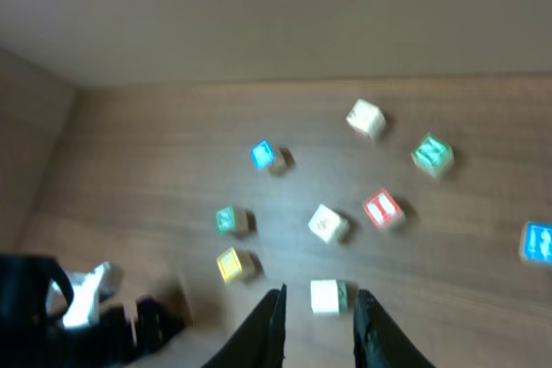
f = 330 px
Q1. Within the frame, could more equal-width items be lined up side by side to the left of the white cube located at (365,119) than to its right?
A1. yes

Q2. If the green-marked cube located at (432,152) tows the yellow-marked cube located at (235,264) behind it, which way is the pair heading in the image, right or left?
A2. right

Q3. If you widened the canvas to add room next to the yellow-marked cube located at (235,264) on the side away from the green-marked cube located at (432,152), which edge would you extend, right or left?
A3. left

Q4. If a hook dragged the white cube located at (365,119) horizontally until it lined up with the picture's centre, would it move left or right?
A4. left

